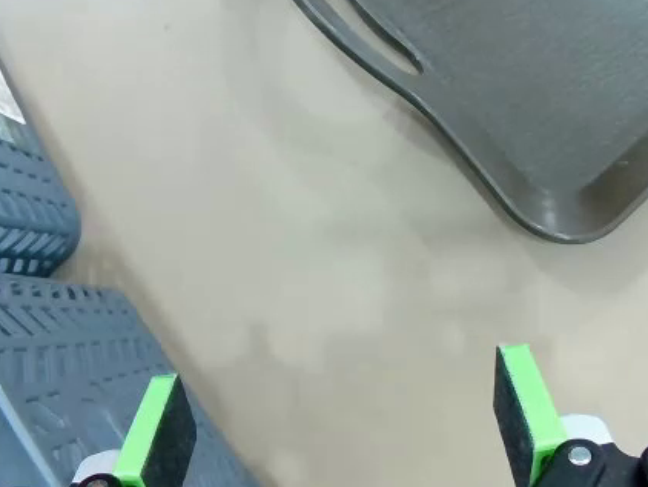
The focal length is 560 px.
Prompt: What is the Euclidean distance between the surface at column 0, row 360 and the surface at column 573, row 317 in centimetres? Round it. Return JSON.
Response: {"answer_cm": 22}

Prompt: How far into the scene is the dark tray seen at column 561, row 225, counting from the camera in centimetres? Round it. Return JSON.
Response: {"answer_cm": 21}

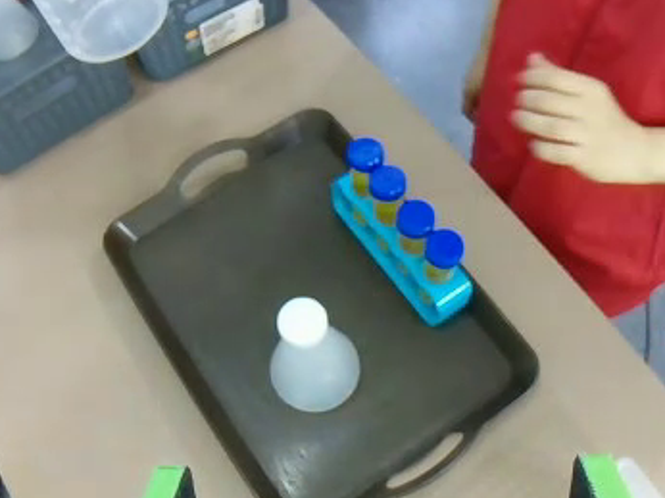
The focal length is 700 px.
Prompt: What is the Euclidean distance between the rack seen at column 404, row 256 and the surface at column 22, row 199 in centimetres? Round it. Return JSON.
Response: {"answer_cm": 46}

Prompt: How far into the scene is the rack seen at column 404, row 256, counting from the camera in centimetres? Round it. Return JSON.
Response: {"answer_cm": 65}

